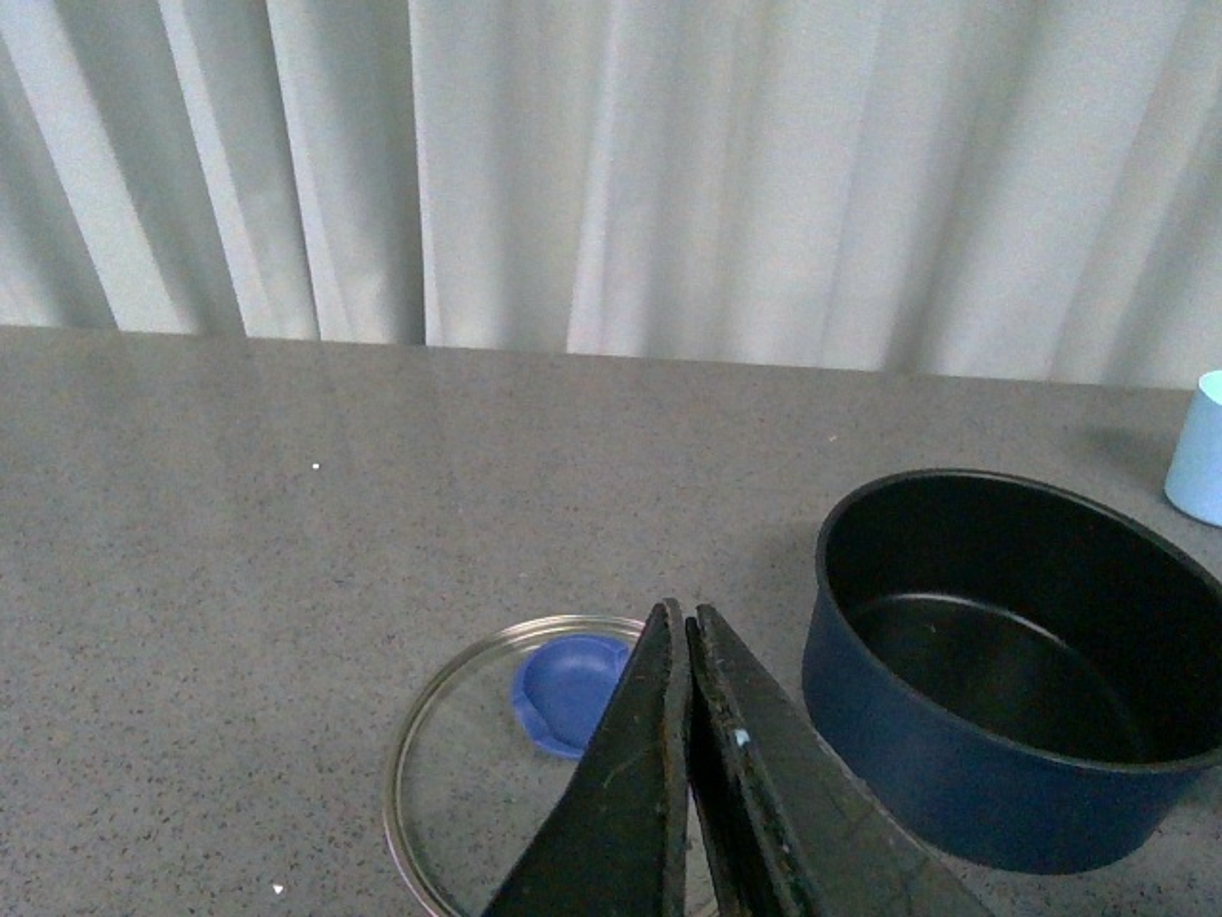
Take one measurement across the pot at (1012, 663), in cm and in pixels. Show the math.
True span ≈ 17.5 cm
Opposite edges: (993, 866), (1039, 484)
Apparent span = √((1039 - 993)² + (866 - 484)²) = 385 px
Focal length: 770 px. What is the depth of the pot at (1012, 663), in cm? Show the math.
Distance from the camera = focal length × true span / apparent span = 770 × 17.5 / 385 = 35.0 cm
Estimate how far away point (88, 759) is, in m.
0.332
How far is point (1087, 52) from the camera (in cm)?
51.7
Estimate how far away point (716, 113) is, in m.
0.580
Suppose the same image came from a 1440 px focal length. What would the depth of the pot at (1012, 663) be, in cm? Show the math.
Distance from the camera = focal length × true span / apparent span = 1440 × 17.5 / 385 = 65.5 cm
